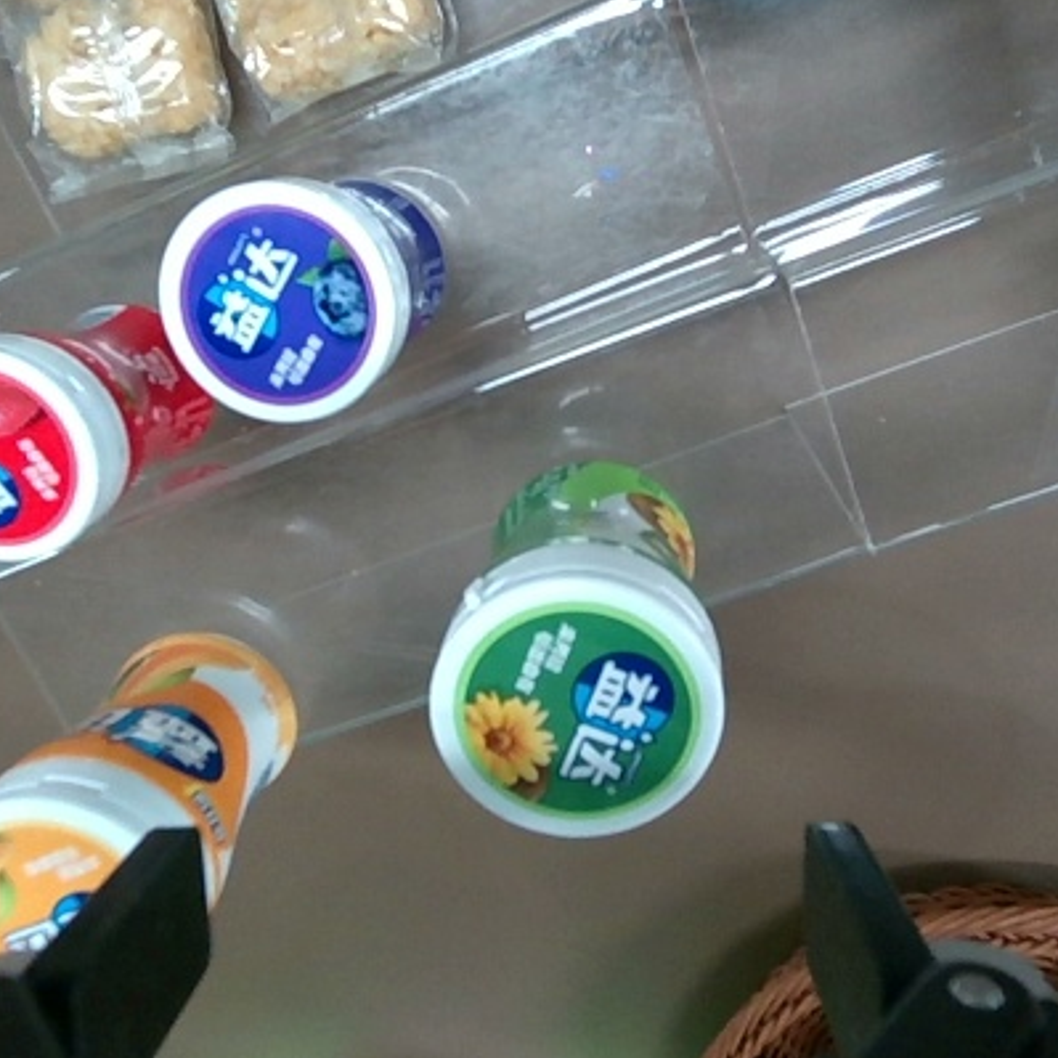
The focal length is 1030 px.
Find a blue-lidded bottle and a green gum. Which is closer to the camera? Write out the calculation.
Blue-lidded bottle: pixel (293, 293), depth ≈ 23.0 cm
Green gum: pixel (582, 672), depth ≈ 18.7 cm
Comparison: 18.7 < 23.0
Answer: green gum
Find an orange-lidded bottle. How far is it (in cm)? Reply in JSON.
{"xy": [91, 831], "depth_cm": 20.2}
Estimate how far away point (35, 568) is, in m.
0.278
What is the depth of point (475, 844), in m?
0.470
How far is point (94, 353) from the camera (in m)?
0.269
